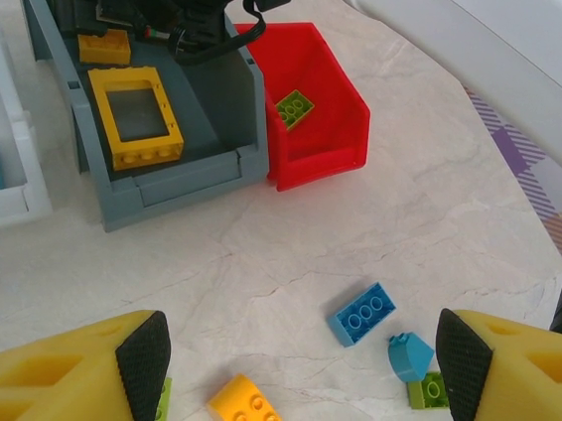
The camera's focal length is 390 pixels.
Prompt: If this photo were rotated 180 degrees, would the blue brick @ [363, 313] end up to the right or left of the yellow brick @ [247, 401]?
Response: left

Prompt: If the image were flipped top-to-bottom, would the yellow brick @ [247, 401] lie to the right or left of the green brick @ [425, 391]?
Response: left

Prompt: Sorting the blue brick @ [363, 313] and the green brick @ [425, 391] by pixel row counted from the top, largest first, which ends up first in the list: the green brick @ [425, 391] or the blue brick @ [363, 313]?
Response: the green brick

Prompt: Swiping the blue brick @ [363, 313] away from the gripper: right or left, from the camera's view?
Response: right

